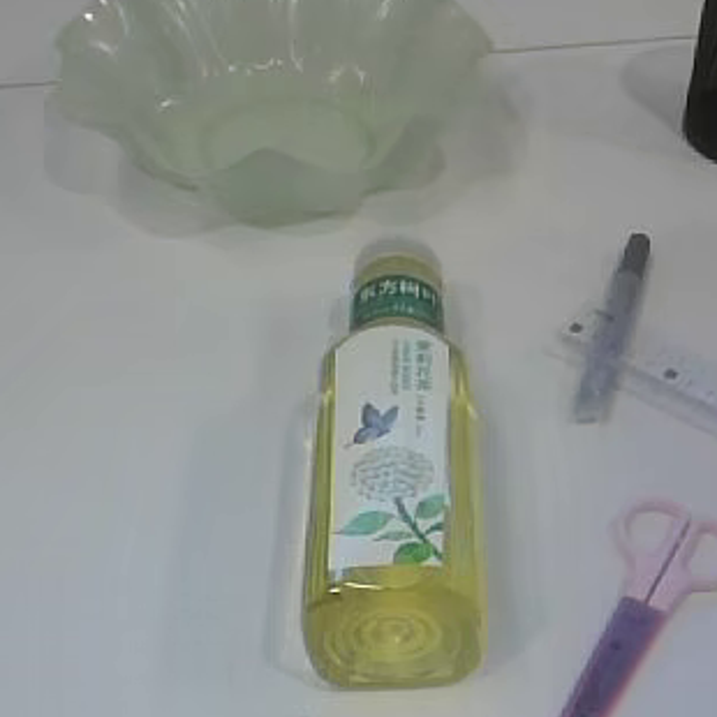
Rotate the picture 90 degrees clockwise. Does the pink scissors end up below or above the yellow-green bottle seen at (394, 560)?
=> below
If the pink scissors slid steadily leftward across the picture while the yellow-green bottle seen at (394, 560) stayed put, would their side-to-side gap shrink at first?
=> yes
